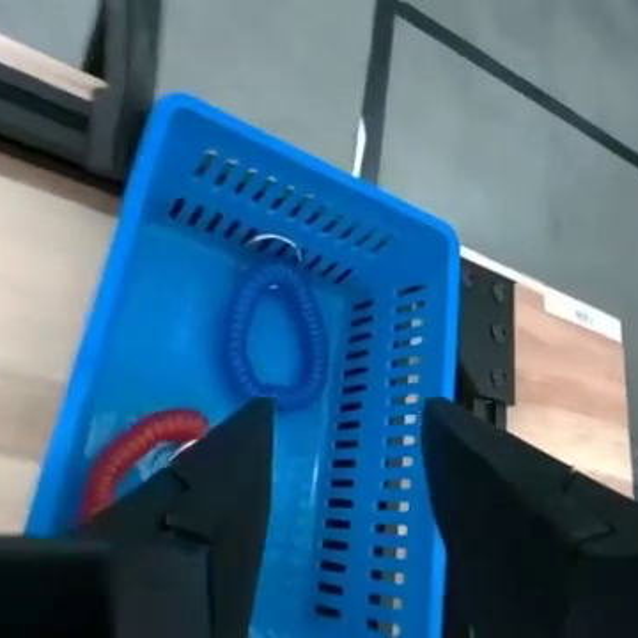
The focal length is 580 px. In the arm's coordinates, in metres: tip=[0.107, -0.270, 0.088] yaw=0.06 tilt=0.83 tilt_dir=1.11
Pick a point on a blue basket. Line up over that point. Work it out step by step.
Blue basket: at (298, 465)
Where the gripper would land: (179, 468)
Error right in the picture ≈ 0.044 m
Error up in the picture ≈ 0.003 m
Picture right, in the arm's axes = (cos(yaw), sin(yaw)) = (cos(0.06), sin(0.06)) = (0.998, 0.060)
Picture up, in the arm's axes = (-sin(yaw), cos(yaw)) = (-0.060, 0.998)
Move = error right × picture right + error up × picture up = 0.044 × (0.998, 0.060) + 0.003 × (-0.060, 0.998) = (0.044, 0.006) m
Goal = tip + move = (0.107, -0.270) + (0.044, 0.006) = (0.151, -0.264) m
Length of the move = √(0.044² + 0.006²) = 0.044 m
Lined up before the move (within 0.02 m)? 0.044 ≥ 0.02, so no
